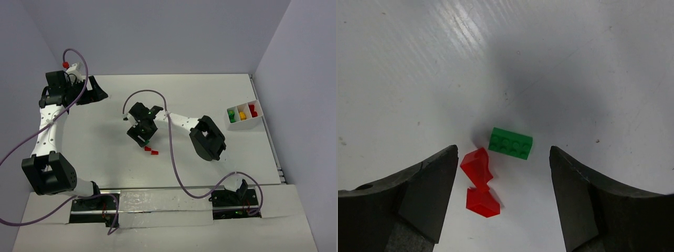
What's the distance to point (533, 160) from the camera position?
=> Roughly 170 mm from the viewpoint.
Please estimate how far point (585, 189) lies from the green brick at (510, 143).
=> ~84 mm
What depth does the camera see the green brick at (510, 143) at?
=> About 157 mm.
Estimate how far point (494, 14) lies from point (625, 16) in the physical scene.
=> Close to 75 mm.
